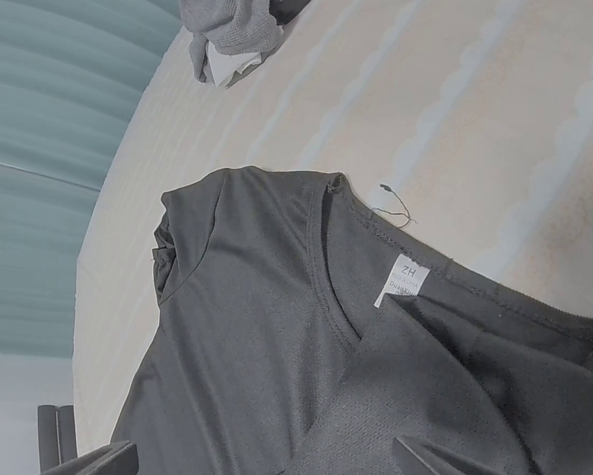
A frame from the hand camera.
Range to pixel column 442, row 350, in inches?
4.5 inches
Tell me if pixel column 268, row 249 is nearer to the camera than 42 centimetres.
Yes
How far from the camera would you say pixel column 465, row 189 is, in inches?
5.7 inches
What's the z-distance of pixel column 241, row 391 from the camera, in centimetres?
19.3 centimetres
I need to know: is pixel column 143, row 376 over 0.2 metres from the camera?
Yes
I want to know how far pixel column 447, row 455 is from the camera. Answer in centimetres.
6.3 centimetres
